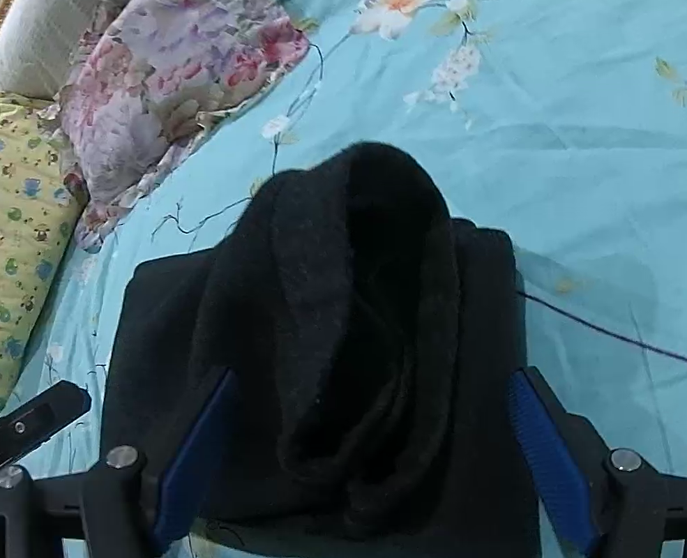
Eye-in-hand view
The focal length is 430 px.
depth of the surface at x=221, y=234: 14 inches.
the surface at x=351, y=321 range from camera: 5 inches.
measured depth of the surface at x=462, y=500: 5 inches.
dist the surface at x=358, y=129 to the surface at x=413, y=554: 11 inches.
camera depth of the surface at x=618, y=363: 5 inches.
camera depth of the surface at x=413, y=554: 6 inches.
